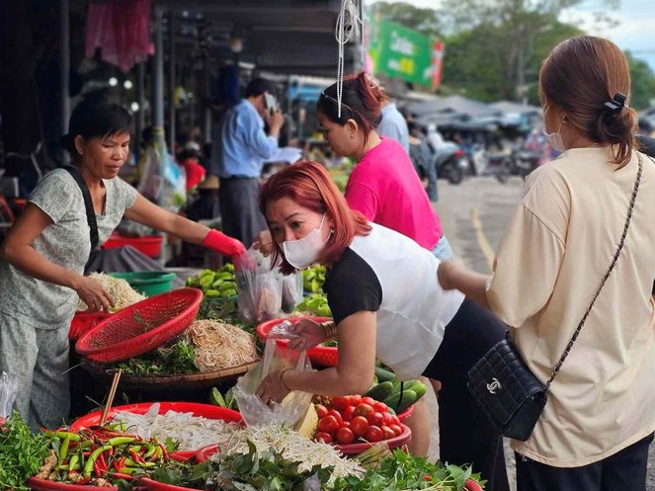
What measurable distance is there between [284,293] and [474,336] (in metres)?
1.74

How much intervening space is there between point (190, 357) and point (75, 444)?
819 mm

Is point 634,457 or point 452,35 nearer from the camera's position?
point 634,457

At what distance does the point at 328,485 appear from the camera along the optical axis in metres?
2.49

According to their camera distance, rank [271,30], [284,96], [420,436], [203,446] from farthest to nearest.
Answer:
[284,96] → [271,30] → [420,436] → [203,446]

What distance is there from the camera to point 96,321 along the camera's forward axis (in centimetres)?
425

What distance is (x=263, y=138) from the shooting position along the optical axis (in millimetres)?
8072

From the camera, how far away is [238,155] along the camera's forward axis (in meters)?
8.18

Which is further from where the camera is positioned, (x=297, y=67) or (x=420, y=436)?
(x=297, y=67)

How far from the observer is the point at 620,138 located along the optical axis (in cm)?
226

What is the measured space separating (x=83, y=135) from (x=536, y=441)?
2.28 m

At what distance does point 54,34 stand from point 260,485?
35.6ft

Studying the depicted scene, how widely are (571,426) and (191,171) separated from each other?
10.1 metres

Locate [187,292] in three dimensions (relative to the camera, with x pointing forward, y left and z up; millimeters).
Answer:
(3818, 653, -221)

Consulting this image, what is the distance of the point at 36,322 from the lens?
3596 millimetres

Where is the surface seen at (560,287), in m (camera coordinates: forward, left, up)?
(2.27, -0.65, -0.12)

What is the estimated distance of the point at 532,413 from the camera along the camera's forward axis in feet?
7.59

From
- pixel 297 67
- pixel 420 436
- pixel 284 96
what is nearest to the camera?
pixel 420 436

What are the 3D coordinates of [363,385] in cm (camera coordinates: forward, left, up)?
(256, -11, -44)

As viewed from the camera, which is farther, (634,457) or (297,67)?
(297,67)

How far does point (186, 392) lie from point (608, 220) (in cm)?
210

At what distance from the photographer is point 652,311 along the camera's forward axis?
2406mm

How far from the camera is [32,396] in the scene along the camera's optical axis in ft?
12.3
